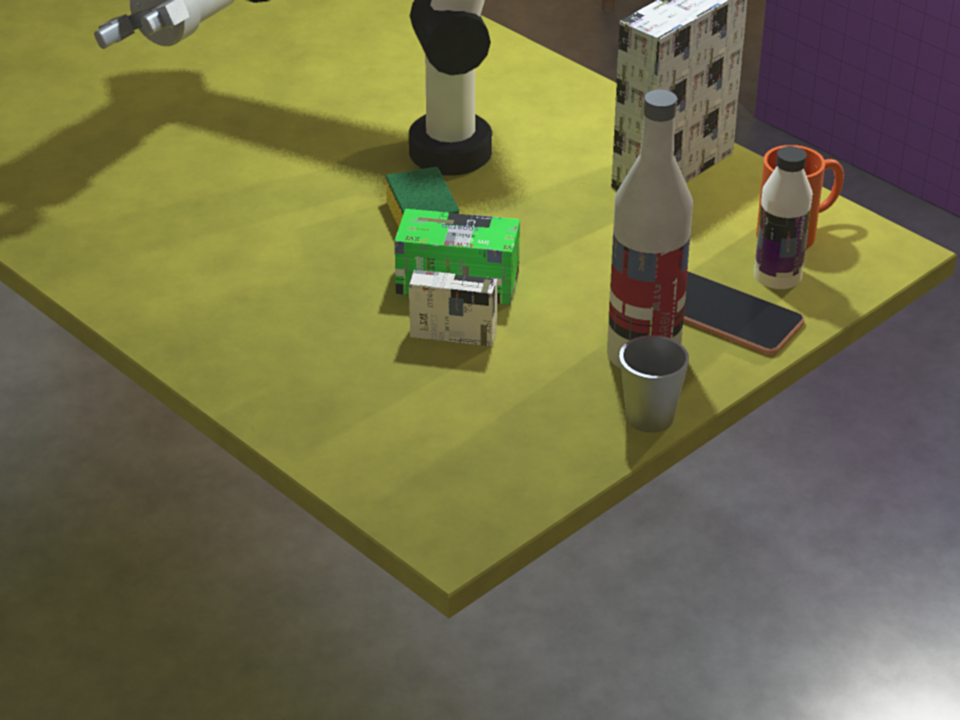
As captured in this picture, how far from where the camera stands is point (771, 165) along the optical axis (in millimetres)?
2225

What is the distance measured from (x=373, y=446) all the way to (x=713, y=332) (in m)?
0.389

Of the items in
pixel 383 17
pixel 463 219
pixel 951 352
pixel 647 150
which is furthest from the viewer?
pixel 951 352

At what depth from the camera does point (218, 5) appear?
7.429ft

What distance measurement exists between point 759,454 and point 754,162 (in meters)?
0.780

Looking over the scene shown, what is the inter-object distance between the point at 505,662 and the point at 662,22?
0.942 meters

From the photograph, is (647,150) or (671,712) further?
(671,712)

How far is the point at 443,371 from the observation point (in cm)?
206.3

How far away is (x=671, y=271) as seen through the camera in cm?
198.6

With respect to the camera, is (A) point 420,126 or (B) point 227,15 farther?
(B) point 227,15

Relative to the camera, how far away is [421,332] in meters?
2.100

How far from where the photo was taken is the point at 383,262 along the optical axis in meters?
2.213

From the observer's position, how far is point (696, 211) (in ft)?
7.523

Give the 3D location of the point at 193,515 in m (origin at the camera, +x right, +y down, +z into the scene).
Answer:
(-0.414, 0.225, 2.941)

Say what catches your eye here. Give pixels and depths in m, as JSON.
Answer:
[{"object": "box", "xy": [458, 248], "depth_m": 2.117}, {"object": "bottle", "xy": [784, 222], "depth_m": 2.124}]

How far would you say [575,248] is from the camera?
2235 mm

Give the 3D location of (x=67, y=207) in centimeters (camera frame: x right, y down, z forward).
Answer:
(-46.6, -17.2, 229.5)

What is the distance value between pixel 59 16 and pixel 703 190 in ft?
2.952
